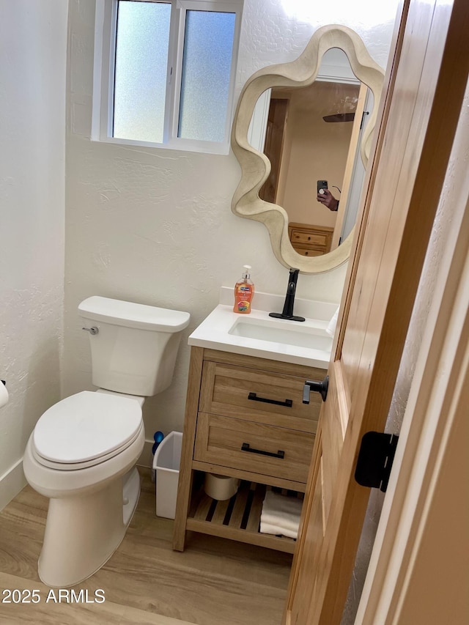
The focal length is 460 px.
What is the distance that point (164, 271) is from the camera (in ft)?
6.66

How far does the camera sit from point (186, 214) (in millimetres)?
1955

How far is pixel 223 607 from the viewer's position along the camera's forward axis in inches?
61.1

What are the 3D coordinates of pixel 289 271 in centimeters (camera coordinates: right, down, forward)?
(23, -17, 194)

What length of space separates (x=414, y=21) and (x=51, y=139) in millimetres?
1597

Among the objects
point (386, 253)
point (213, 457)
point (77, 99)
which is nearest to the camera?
point (386, 253)

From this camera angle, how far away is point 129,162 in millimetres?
1937

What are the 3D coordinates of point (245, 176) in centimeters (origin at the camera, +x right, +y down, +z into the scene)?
(5, -55, 185)

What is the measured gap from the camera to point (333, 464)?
0.81 meters

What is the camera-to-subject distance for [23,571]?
1.59 metres

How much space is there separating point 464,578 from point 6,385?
170 centimetres

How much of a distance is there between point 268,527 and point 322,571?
39.6 inches

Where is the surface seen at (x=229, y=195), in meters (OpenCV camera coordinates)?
(-0.02, -0.49, 1.91)

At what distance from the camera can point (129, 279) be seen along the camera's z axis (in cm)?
207

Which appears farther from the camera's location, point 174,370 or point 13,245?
point 174,370

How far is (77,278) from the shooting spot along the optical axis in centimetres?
210

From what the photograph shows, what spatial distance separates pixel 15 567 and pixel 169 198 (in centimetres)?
150

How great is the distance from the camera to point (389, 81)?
0.84 m

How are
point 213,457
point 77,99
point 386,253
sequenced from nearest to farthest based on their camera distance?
point 386,253 < point 213,457 < point 77,99

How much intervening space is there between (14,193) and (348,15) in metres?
1.38

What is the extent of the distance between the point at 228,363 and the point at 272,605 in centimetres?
85

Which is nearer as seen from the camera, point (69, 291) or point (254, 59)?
point (254, 59)
